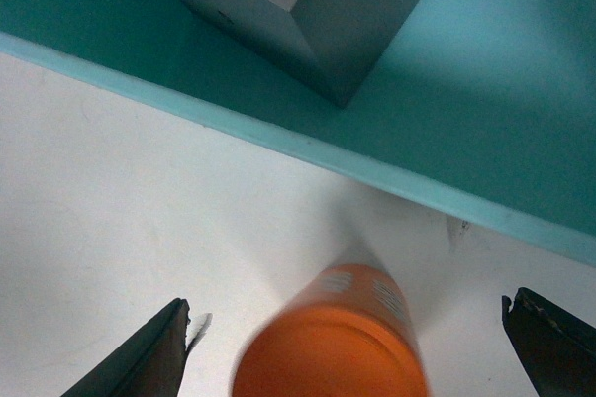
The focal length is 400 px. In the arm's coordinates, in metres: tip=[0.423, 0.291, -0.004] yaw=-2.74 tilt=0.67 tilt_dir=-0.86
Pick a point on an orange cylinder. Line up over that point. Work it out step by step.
Orange cylinder: pixel (332, 376)
Going straight down, the gripper lands at: (331, 302)
Error right in the image ~ 0.002 m
Error up in the image ~ -0.015 m
Image right, in the arm's axes = (cos(yaw), sin(yaw)) = (cos(-2.74), sin(-2.74)) = (-0.920, -0.391)
Image up, in the arm's axes = (-sin(yaw), cos(yaw)) = (0.391, -0.920)
Move = error right * image right + error up * image up = 0.002 * (-0.920, -0.391) + (-0.015) * (0.391, -0.920) = (-0.008, 0.013) m
Target = tip + move = (0.423, 0.291) + (-0.008, 0.013) = (0.415, 0.304) m
Distance to move = sqrt((-0.008)**2 + 0.013**2) = 0.015 m
Already lined up (within 0.02 m)? 0.015 < 0.02, so yes
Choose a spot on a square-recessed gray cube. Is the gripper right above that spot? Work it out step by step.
Square-recessed gray cube: pixel (323, 25)
Going straight down, the gripper lands at: (331, 302)
Error right in the image ~ -0.002 m
Error up in the image ~ 0.074 m
Image right, in the arm's axes = (cos(yaw), sin(yaw)) = (cos(-2.74), sin(-2.74)) = (-0.920, -0.391)
Image up, in the arm's axes = (-sin(yaw), cos(yaw)) = (0.391, -0.920)
Move = error right * image right + error up * image up = -0.002 * (-0.920, -0.391) + 0.074 * (0.391, -0.920) = (0.031, -0.067) m
Target = tip + move = (0.423, 0.291) + (0.031, -0.067) = (0.454, 0.224) m
Distance to move = sqrt(0.031**2 + (-0.067)**2) = 0.074 m
Lined up (within 0.02 m)? 0.074 >= 0.02, so no
